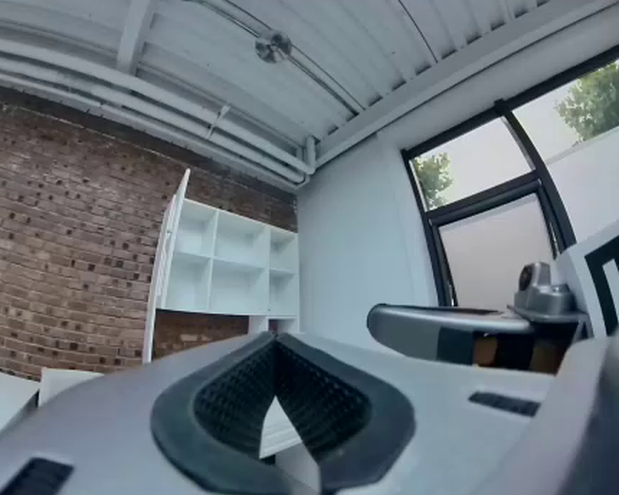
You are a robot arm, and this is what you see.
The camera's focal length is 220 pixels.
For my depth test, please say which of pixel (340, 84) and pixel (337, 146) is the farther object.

pixel (337, 146)

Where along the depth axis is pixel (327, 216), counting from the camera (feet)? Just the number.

7

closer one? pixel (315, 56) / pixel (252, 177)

pixel (315, 56)

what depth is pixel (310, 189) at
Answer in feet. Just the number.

7

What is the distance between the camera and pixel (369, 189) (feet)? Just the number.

6

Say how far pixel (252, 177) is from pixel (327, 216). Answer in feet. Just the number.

3

